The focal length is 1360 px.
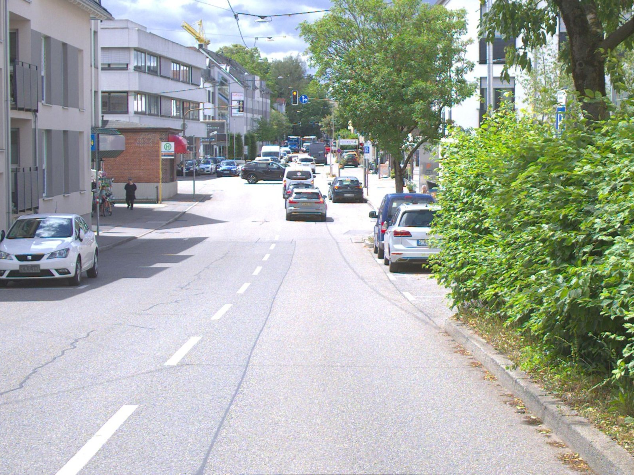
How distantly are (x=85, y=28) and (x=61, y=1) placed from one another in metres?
3.84

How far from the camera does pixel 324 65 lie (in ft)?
150

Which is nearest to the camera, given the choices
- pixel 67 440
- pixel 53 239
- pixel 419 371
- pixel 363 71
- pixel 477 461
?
pixel 477 461

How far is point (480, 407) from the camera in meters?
10.5

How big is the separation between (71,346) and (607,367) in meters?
6.53

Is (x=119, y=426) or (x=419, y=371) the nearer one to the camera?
(x=119, y=426)

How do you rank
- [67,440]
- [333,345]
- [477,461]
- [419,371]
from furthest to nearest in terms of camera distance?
[333,345] → [419,371] → [67,440] → [477,461]

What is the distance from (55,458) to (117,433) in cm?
91

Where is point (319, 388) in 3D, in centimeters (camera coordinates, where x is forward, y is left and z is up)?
(1142, -2, -127)

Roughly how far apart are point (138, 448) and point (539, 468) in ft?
8.10

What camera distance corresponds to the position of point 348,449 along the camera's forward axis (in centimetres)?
859

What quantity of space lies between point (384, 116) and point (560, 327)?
31.8 meters

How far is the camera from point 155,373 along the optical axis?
40.9 ft

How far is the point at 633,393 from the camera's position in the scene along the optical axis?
8.55 m

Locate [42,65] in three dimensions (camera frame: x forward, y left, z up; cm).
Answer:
(4010, 807, 504)

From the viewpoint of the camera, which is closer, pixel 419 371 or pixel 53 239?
pixel 419 371

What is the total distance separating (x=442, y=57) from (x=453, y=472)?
3778 centimetres

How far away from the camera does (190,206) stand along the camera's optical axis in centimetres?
7185

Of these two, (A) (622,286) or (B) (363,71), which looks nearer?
(A) (622,286)

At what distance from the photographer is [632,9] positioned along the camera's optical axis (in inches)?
453

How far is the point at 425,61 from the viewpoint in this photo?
42585 mm

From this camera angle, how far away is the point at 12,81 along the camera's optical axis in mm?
36487

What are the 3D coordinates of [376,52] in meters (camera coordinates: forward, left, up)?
(43.16, -1.89, 5.85)
